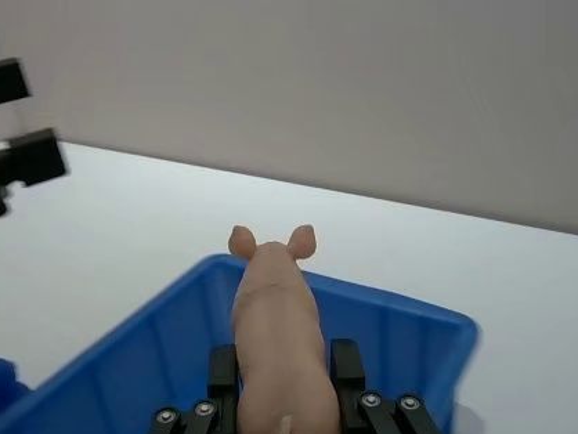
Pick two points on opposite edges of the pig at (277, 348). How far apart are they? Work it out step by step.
Real size ~ 2.5 cm
Opposite edges: (236, 351), (325, 346)
Size in the image = sqrt((325 - 236)**2 + (351 - 346)**2) = 89 px
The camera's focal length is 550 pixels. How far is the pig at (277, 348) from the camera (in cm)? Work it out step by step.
Depth = focal length * real size / size in the image = 550 * 2.5 / 89 = 15.4 cm
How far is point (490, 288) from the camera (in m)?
0.426
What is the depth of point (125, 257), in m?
0.525
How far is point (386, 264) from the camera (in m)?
0.470
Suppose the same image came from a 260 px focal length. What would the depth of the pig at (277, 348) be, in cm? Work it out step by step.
Depth = focal length * real size / size in the image = 260 * 2.5 / 89 = 7.3 cm
